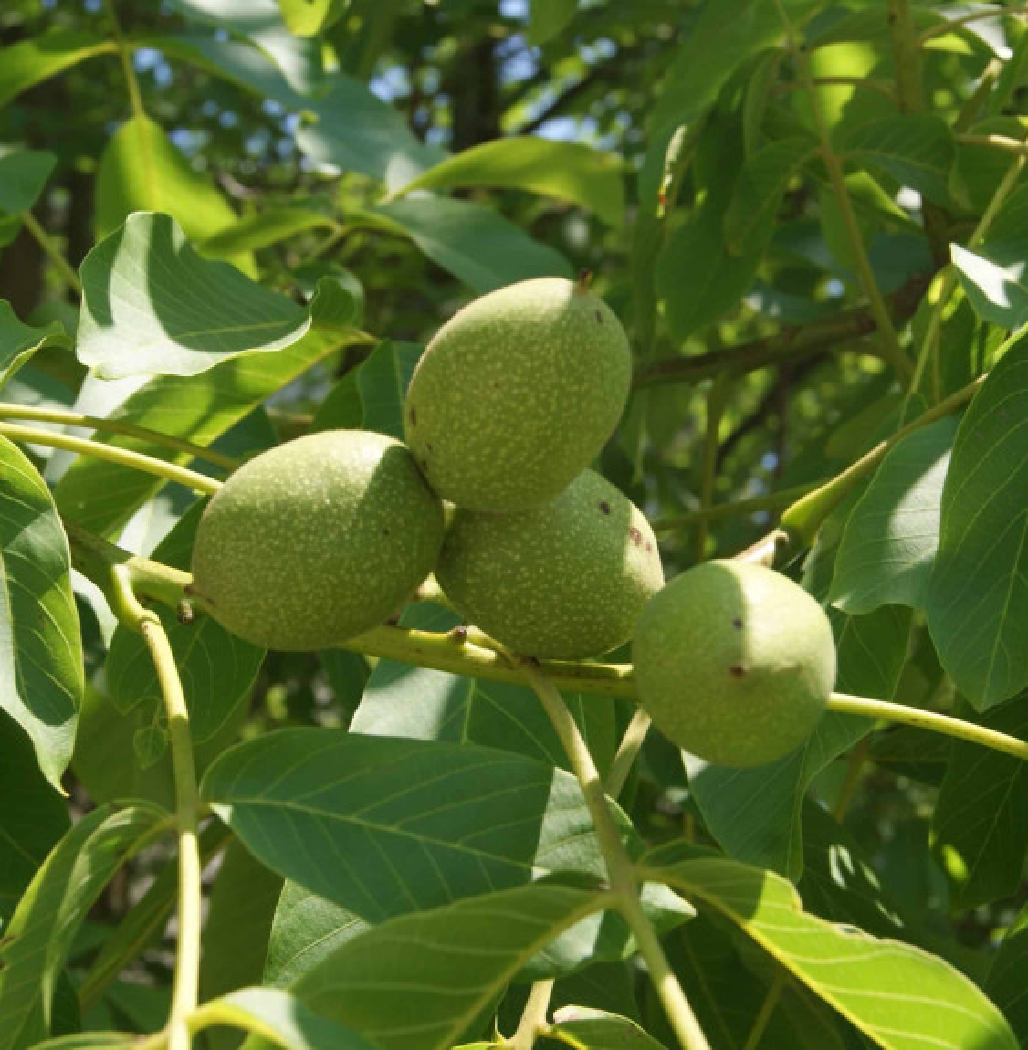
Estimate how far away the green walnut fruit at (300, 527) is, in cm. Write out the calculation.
Opposite edges: (194, 540), (441, 540)
True size ≈ 4.7 cm
Size in the image = 441 − 194 = 247 px
Focal length ≈ 2930 px
Depth = focal length × true size / size in the image = 2930 × 4.7 / 247 = 55.8 cm
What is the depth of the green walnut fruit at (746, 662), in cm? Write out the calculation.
Opposite edges: (731, 559), (731, 768)
True size ≈ 3.7 cm
Size in the image = 768 − 559 = 209 px
Depth = focal length × true size / size in the image = 2930 × 3.7 / 209 = 51.9 cm
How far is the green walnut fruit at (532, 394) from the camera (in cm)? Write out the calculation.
Opposite edges: (519, 281), (517, 512)
True size ≈ 4.3 cm
Size in the image = √((519 − 517)² + (512 − 281)²) = 231 px
Depth = focal length × true size / size in the image = 2930 × 4.3 / 231 = 54.5 cm
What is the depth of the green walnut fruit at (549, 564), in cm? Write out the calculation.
Opposite edges: (436, 567), (662, 567)
True size ≈ 4.4 cm
Size in the image = 662 − 436 = 226 px
Depth = focal length × true size / size in the image = 2930 × 4.4 / 226 = 57.0 cm
